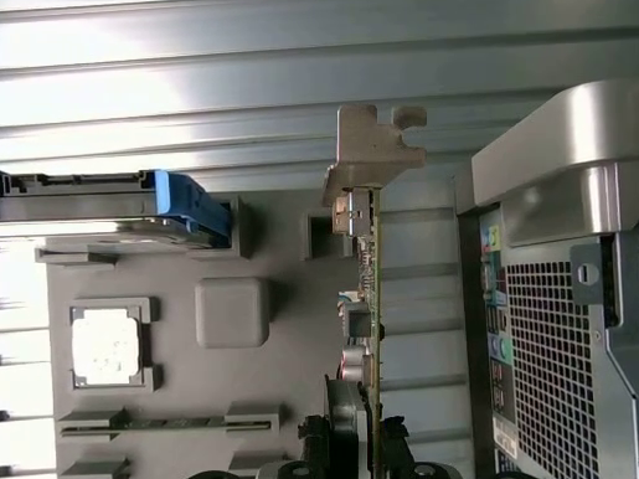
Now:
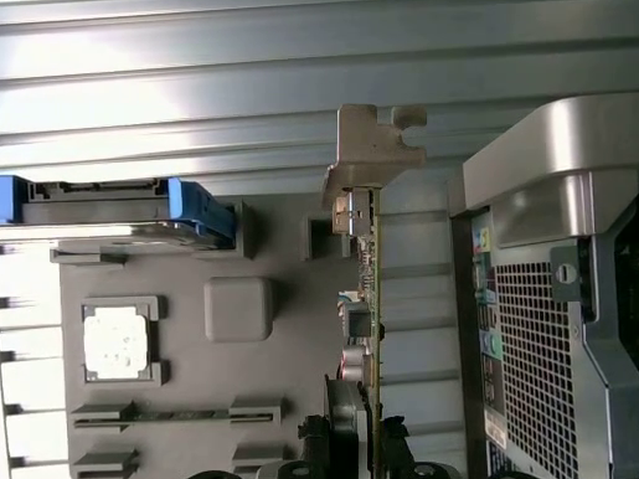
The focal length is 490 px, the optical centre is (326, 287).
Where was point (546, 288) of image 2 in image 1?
[564, 289]
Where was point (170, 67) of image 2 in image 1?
[163, 57]
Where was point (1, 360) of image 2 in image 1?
out of view
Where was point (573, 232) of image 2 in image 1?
[596, 229]
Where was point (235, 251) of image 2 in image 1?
[231, 250]
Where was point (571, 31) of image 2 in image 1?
[583, 20]
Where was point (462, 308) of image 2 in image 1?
[469, 310]
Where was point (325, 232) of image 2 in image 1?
[326, 231]
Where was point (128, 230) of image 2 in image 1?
[113, 226]
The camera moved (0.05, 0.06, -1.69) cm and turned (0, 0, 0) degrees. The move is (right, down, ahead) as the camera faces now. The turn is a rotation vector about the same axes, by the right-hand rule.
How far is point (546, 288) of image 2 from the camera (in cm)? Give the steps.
Same point in image 1: (564, 289)
Lens distortion: small
With the camera's turn undone = (564, 289) rotated by (0, 0, 0) degrees = (564, 289)
Parallax in x = 564 - 546 = 18 px
Pixels from centre = 564 - 326 = 238 px
Depth = (focal length × move right - pixels from centre × move ahead) / parallax = (490 × 0.05 - 238 × (-1.69)) / 18 = (24.5 - (-402.22)) / 18 = 426.72 / 18 = 23.7 cm
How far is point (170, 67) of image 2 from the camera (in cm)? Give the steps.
Same point in image 1: (163, 57)
Lens distortion: small
With the camera's turn undone = (163, 57) rotated by (0, 0, 0) degrees = (163, 57)
Parallax in y = 57 - 67 = -10 px
Pixels from centre = 57 - 287 = -230 px
Depth = (focal length × move down - pixels from centre × move ahead) / parallax = (490 × 0.06 - (-230) × (-1.69)) / (-10) = (29.4 - 388.7) / (-10) = -359.3 / (-10) = 35.9 cm
